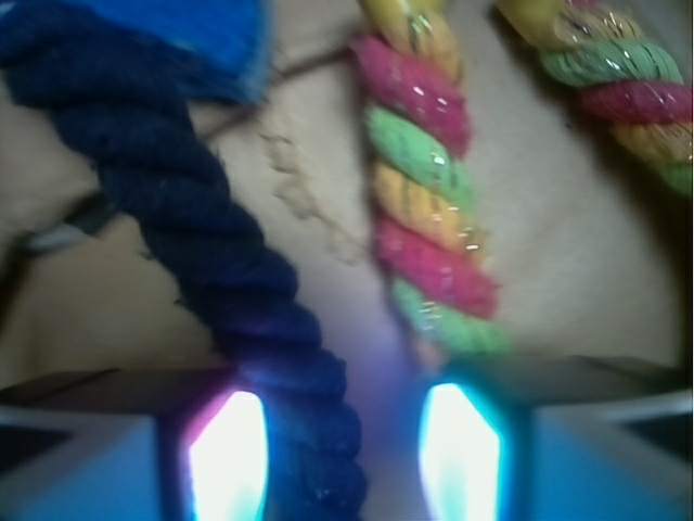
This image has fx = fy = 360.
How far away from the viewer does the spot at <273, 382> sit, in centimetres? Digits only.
5.9
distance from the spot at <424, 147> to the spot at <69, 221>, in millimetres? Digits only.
68
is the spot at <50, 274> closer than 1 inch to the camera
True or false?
false
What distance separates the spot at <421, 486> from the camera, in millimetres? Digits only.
72
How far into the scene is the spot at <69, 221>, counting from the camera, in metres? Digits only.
0.066
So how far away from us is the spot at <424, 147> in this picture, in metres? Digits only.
0.063
